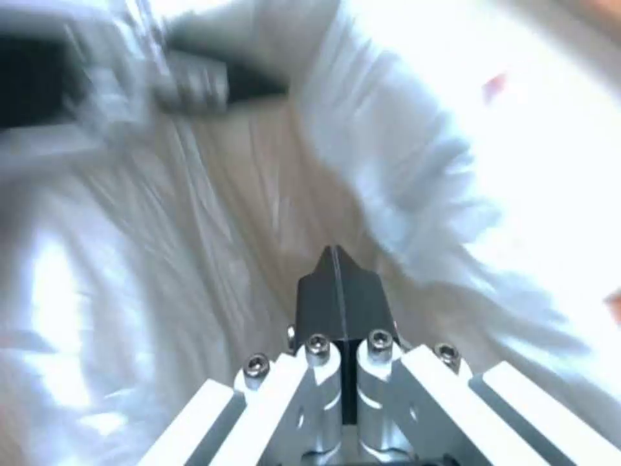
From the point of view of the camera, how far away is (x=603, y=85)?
0.18m

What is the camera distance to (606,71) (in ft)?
0.58
